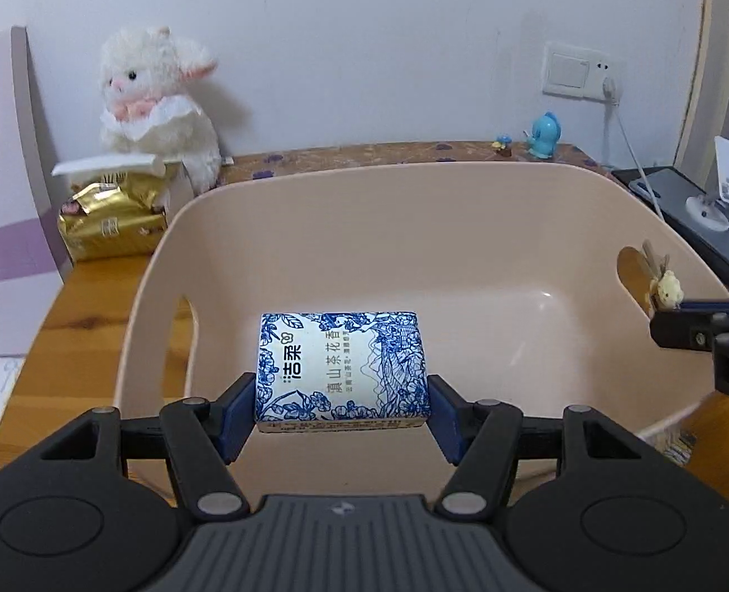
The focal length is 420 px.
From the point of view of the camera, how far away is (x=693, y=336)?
14.0cm

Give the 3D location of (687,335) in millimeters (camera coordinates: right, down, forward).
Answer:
(143, 18, 143)

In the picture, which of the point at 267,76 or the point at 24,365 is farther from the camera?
the point at 267,76

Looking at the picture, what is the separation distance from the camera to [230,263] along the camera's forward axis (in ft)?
0.87

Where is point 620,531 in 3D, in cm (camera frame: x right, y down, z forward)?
(4.0, 3.7, 4.8)

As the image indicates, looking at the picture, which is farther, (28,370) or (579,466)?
(28,370)

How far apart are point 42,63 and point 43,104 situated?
0.214 feet

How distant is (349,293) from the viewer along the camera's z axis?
12.12 inches

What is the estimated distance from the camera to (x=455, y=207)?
0.28 m

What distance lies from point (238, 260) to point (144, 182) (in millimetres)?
198

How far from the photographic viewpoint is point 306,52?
0.49 metres

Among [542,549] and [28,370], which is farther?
[28,370]

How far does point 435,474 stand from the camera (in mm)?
225

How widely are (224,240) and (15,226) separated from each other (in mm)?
476

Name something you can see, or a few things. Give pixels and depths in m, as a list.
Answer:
- gold packet (110, 222): 0.361 m
- blue-and-white tissue pack (342, 367): 0.146 m
- pink plastic basin (398, 186): 0.264 m
- clip (663, 281): 0.164 m
- white plush lamb (155, 102): 0.399 m

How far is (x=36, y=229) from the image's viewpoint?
0.46m

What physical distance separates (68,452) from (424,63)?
0.60 meters

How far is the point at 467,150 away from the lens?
1.886 feet
